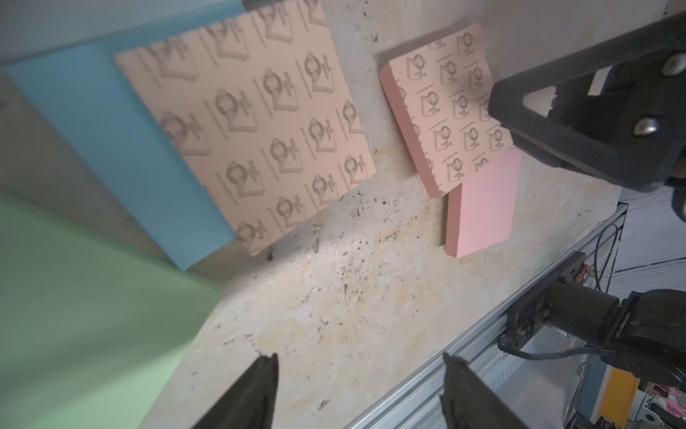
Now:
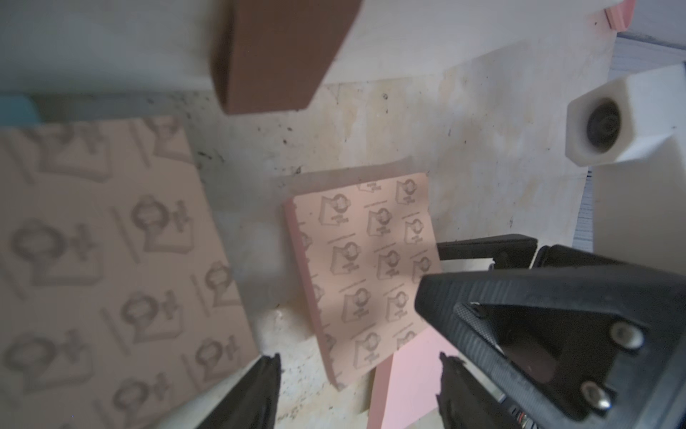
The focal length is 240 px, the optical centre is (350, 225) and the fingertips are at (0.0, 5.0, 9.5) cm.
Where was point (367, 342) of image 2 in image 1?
[454, 164]
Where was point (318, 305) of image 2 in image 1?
[418, 138]
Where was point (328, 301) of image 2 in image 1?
[424, 135]
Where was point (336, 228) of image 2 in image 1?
[420, 81]
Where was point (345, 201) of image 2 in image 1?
[421, 59]
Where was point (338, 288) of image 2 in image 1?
[429, 126]
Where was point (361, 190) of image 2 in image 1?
[431, 49]
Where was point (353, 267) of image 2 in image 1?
[435, 110]
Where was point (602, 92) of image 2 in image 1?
out of view
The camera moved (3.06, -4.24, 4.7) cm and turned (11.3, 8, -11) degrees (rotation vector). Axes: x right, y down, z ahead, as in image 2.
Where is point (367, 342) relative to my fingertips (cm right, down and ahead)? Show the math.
Match in image 1: (454, 164)
Lens distortion: small, but non-square pixels can throw off triangulation
Estimated depth ≈ 10.0 cm
Right of the camera ≈ 0.7 cm
Down from the camera ≈ 4.5 cm
Offset = (right, down, depth) - fingertips = (0.7, 4.5, 10.0) - (0.0, 5.0, 9.5) = (0.7, -0.5, 0.5) cm
Would closing now pinch that exact spot? maybe
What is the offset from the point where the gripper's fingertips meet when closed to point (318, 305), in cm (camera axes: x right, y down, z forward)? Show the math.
Match in image 1: (418, 138)
Lens distortion: small, but non-square pixels can throw off triangulation
Estimated depth ≈ 8.9 cm
Right of the camera ≈ -1.2 cm
Down from the camera ≈ 2.8 cm
Offset = (right, down, depth) - fingertips = (-1.2, 2.8, 8.9) - (0.0, 5.0, 9.5) = (-1.2, -2.2, -0.6) cm
Would closing now pinch that exact spot? no
